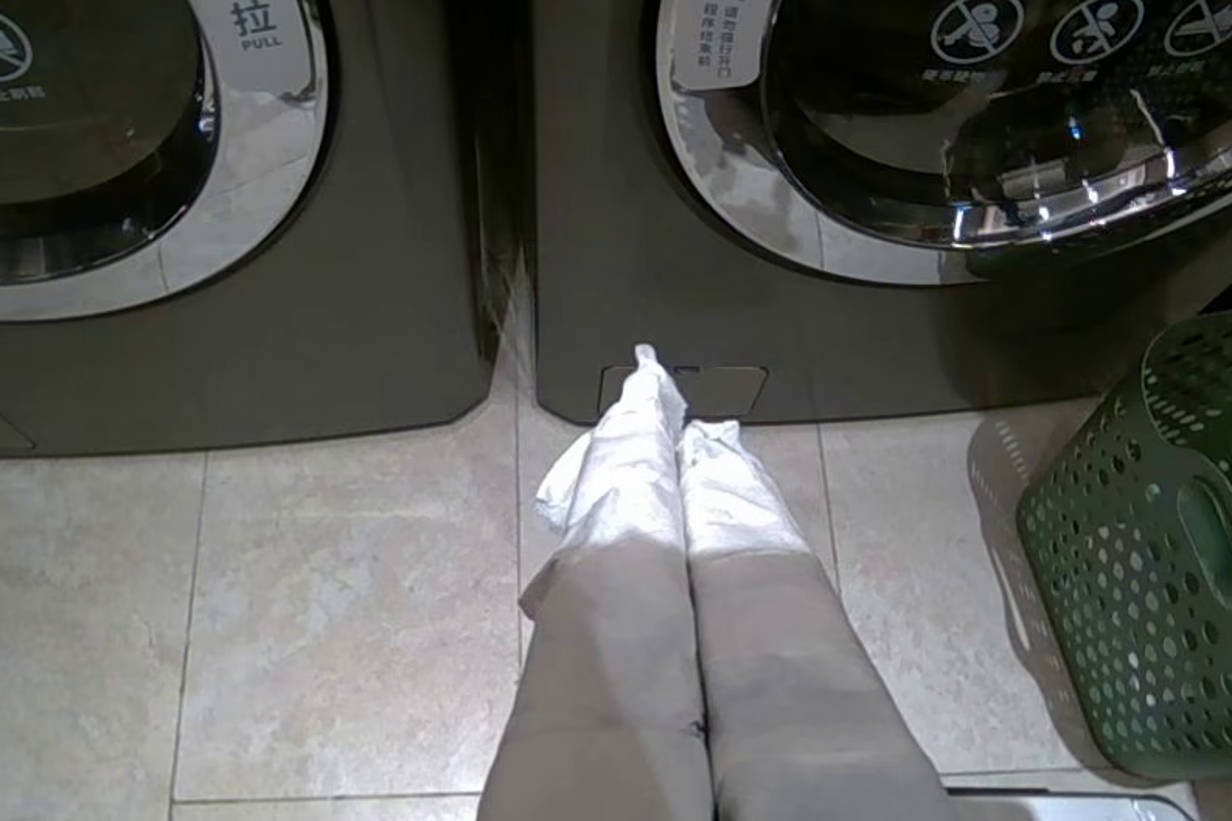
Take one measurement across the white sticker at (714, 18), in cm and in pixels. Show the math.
Physical span ≈ 5.3 cm
Edge pixels: (676, 11), (764, 29)
Apparent span = √((764 − 676)² + (29 − 11)²) = 90 px
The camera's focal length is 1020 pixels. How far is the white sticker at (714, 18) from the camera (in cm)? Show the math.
Distance = focal length × physical span / apparent span = 1020 × 5.3 / 90 = 60.1 cm
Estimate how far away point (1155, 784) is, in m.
1.01
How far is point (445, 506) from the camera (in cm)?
110.5
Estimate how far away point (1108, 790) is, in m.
1.01
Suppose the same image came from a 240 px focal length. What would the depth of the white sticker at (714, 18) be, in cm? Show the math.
Distance = focal length × physical span / apparent span = 240 × 5.3 / 90 = 14.1 cm
